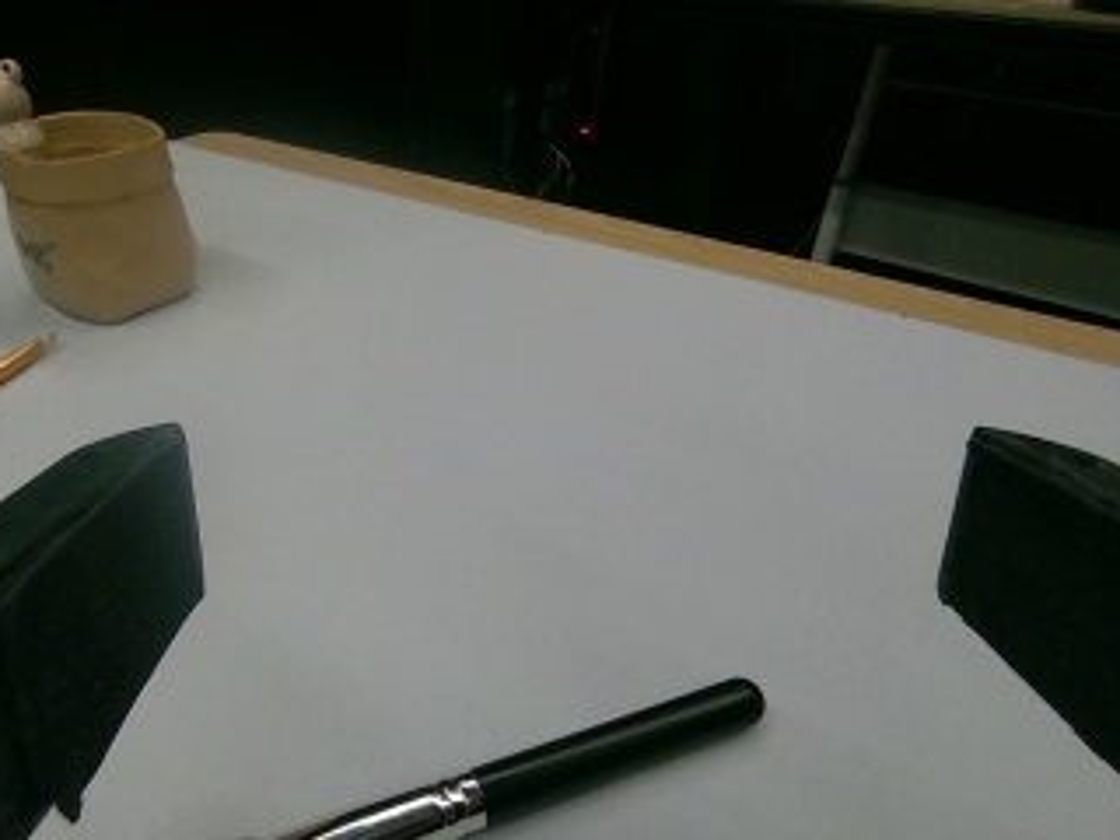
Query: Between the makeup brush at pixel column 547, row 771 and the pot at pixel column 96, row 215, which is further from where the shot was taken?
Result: pot
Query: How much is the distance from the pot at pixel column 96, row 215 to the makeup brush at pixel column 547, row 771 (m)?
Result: 0.289
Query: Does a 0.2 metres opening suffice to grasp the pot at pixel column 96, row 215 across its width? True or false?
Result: true
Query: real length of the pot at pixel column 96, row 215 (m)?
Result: 0.102
